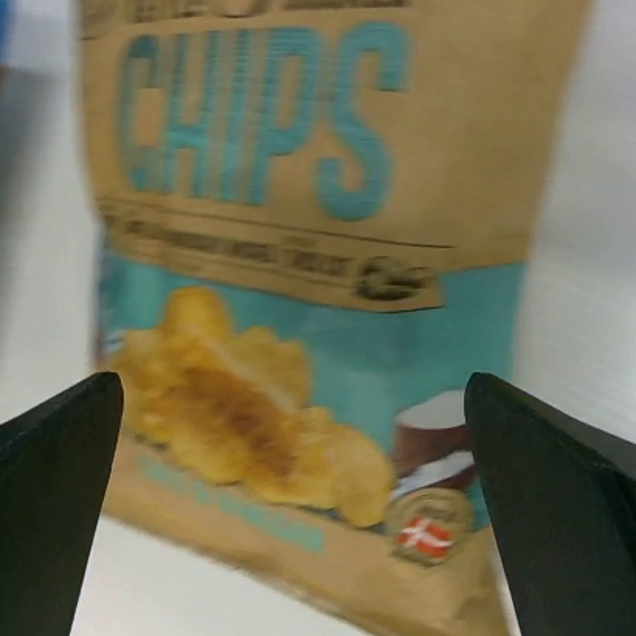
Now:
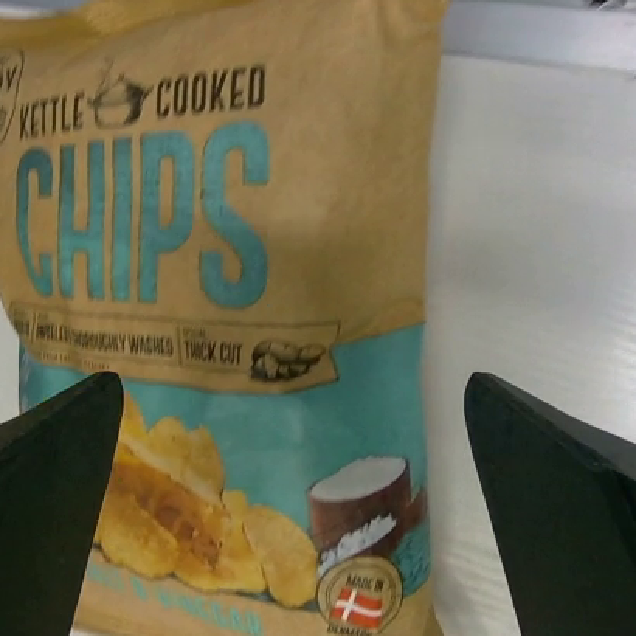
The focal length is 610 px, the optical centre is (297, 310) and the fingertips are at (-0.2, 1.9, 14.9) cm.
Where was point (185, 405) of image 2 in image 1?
[280, 315]
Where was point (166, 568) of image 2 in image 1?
[233, 476]
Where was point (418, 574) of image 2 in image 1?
[485, 514]
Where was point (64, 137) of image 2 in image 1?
[179, 25]
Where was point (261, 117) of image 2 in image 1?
[403, 18]
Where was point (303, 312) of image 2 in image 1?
[419, 232]
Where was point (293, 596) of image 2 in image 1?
[361, 517]
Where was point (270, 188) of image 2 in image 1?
[403, 96]
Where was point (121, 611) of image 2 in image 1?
[176, 514]
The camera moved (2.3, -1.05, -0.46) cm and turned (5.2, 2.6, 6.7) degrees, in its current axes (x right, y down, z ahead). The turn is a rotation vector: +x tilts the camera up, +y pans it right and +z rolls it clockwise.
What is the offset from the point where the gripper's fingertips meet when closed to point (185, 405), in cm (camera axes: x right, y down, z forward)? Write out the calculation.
Match in image 1: (280, 315)
Lens distortion: small
Without the rotation = (280, 315) rotated by (-5.2, -2.6, -6.7) degrees = (256, 374)
Shift in x = 256 - 185 = 71 px
Pixels from centre = 256 - 297 = -41 px
Depth = (focal length * move right - pixels from centre * move ahead) / shift = (610 * 2.3 - (-41) * (-0.46)) / 71 = (1403 - 18.86) / 71 = 1384.14 / 71 = 19.5 cm
Right of the camera = (x - centre x) * depth / focal length = (185 - 297) * 19.5 / 610 = -3.6 cm
Down from the camera = (y - centre y) * depth / focal length = (405 - 310) * 19.5 / 610 = 3.0 cm
Offset = (right, down, depth) - fingertips = (-3.6, 3.0, 19.5) - (-0.2, 1.9, 14.9) = (-3.4, 1.1, 4.6) cm
Is that point where the fingertips would close? no
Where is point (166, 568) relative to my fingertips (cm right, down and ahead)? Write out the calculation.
Match in image 1: (233, 476)
Lens distortion: small
Without the rotation = (233, 476) rotated by (-5.2, -2.6, -6.7) degrees = (226, 546)
Shift in x = 226 - 166 = 60 px
Pixels from centre = 226 - 297 = -71 px
Depth = (focal length * move right - pixels from centre * move ahead) / shift = (610 * 2.3 - (-71) * (-0.46)) / 60 = (1403 - 32.66) / 60 = 1370.34 / 60 = 22.8 cm
Right of the camera = (x - centre x) * depth / focal length = (166 - 297) * 22.8 / 610 = -4.9 cm
Down from the camera = (y - centre y) * depth / focal length = (568 - 310) * 22.8 / 610 = 9.6 cm
Offset = (right, down, depth) - fingertips = (-4.9, 9.6, 22.8) - (-0.2, 1.9, 14.9) = (-4.7, 7.7, 7.9) cm
Is that point where the fingertips would close? no
